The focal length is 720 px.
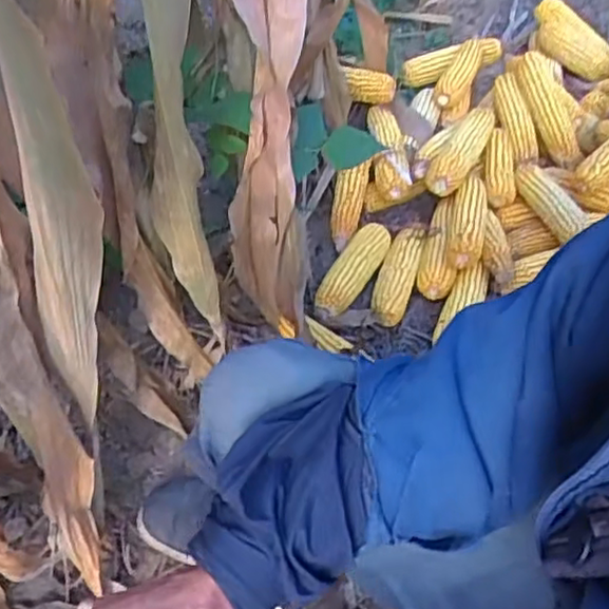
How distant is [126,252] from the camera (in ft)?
2.492

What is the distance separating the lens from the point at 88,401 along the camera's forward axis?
2.283ft

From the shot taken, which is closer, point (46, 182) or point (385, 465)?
point (385, 465)

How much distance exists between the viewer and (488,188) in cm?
124.0

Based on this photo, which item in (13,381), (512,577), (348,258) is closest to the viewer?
(512,577)

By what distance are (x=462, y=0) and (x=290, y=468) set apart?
1.549 metres

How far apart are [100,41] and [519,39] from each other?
3.921ft

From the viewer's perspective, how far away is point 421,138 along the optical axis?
1.351 meters

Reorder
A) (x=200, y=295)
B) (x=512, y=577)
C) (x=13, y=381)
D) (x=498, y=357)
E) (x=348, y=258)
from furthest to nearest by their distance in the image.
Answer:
(x=348, y=258)
(x=200, y=295)
(x=13, y=381)
(x=512, y=577)
(x=498, y=357)

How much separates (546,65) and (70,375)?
3.562 ft

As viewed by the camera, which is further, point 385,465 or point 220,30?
point 220,30

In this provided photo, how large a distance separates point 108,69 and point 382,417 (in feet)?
1.337

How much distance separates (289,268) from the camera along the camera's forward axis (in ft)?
3.109

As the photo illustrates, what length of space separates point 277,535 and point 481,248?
806 mm

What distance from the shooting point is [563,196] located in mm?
1163

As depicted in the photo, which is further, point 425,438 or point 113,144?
point 113,144

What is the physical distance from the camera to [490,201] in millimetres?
1238

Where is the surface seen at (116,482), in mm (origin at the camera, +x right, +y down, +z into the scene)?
(-246, 233, 942)

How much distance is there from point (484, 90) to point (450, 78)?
0.126m

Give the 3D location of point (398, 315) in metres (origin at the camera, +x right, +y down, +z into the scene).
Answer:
(0.146, 0.016, 1.126)

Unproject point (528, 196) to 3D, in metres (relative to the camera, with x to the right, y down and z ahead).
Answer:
(0.364, -0.175, 1.178)

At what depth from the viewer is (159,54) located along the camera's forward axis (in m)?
0.619

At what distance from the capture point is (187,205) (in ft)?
2.470
